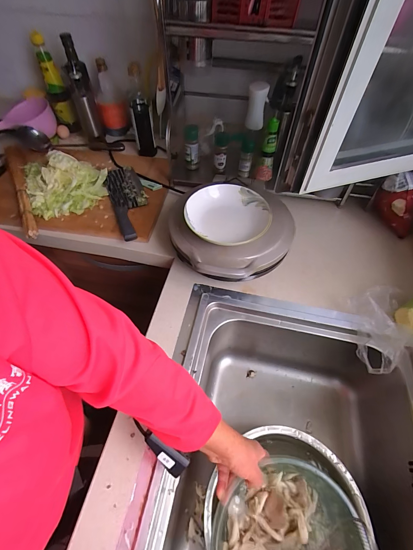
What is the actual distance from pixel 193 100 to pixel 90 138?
0.378 metres

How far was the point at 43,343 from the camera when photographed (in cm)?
20.7

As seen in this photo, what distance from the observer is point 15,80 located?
0.942 meters

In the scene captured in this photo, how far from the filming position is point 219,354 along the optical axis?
2.216ft

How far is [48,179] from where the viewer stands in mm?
708

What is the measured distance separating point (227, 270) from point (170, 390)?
23.7 centimetres

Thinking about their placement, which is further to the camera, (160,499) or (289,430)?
(289,430)

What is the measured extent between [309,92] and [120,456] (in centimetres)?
64.3

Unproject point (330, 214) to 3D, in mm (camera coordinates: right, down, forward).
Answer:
(355, -174, 768)

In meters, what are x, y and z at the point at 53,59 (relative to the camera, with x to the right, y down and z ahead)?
(-0.483, -0.679, 0.842)

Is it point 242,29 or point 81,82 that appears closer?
point 242,29

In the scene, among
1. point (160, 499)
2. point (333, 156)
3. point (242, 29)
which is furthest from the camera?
point (242, 29)

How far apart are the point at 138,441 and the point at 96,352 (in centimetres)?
26.8

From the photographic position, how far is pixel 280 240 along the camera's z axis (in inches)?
22.43

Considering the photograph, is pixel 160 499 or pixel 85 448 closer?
pixel 160 499

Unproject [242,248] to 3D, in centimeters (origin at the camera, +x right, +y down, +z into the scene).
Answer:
(7.4, -5.4, 55.3)

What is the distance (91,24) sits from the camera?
814mm

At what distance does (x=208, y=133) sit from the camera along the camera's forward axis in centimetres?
80.9

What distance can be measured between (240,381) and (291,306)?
247 mm

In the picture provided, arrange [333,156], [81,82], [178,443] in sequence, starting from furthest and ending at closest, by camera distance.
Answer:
1. [81,82]
2. [333,156]
3. [178,443]

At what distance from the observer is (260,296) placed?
596 millimetres

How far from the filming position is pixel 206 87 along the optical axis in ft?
2.473

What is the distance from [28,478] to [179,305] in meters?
0.389
